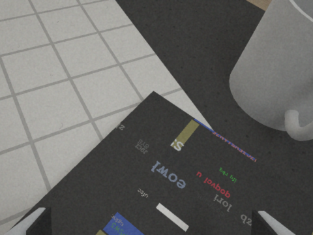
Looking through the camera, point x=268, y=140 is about twenty-five centimetres away.
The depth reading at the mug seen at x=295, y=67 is twenty-one centimetres.
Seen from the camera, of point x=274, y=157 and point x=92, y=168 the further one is point x=274, y=157.
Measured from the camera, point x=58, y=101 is twenty-three centimetres away.
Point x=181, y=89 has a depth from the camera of twenty-seven centimetres.
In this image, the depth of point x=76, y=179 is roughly eighteen centimetres.
